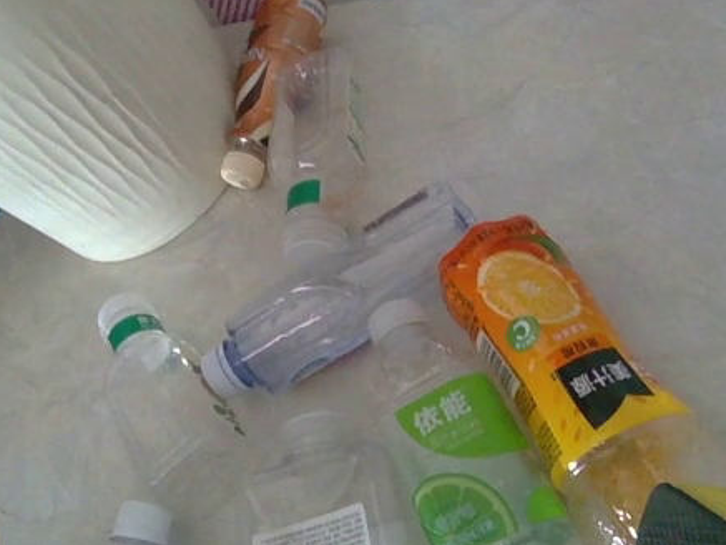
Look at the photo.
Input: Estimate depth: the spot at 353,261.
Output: About 372 mm.
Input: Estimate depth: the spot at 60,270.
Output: About 569 mm.
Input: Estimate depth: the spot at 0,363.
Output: About 539 mm.
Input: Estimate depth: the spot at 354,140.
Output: About 444 mm.
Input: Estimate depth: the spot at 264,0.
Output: About 519 mm.
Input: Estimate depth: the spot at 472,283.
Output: About 321 mm.
